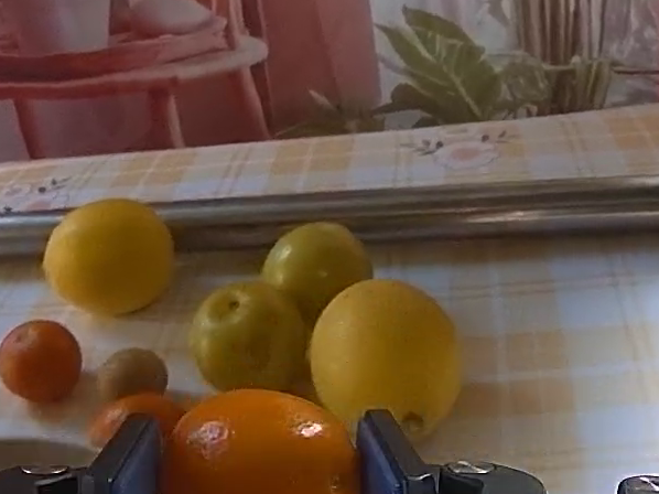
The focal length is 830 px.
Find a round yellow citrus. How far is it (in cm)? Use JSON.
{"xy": [109, 250], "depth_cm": 37.9}
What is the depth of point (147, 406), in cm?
29.4
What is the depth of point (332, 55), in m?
0.81
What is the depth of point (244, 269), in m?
0.41
